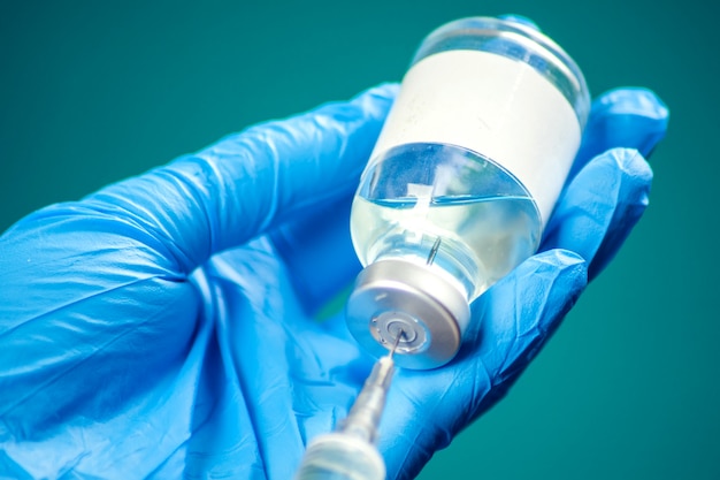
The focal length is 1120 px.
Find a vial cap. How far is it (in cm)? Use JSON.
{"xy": [407, 313], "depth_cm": 17.8}
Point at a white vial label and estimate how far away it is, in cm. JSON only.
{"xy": [489, 116], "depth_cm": 19.0}
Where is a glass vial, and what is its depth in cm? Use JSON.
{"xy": [461, 183], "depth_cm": 18.8}
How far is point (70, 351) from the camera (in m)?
0.192
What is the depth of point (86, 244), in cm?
20.0
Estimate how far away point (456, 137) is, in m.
0.188
